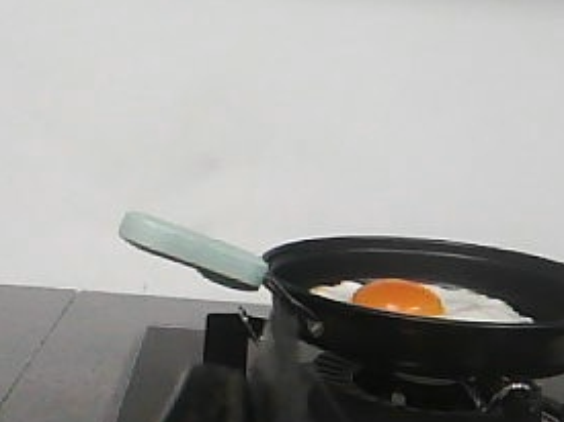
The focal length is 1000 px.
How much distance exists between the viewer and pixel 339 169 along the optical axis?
74.4 centimetres

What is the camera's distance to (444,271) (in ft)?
1.778

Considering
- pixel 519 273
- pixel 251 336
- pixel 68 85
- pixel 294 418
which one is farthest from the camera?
pixel 68 85

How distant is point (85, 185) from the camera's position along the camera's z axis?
0.740 m

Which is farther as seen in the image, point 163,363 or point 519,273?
point 163,363

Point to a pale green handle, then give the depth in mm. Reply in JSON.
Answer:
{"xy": [191, 246], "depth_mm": 387}

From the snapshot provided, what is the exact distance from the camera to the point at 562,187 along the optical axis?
75.3 centimetres

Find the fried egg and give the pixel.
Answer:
(411, 302)

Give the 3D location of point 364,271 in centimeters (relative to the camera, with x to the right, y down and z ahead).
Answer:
(4.4, 3.2, 53.9)

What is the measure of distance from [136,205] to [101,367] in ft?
0.616

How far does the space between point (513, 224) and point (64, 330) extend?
1.112 ft

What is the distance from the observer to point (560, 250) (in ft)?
2.498

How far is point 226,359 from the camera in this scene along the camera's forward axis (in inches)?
17.95

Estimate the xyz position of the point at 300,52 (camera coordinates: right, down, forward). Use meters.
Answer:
(0.013, -0.115, 0.726)

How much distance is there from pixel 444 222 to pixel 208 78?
0.674ft

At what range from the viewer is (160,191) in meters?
0.743

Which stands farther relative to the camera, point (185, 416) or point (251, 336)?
point (251, 336)

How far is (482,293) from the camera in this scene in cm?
53.3

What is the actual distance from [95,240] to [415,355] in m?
0.402
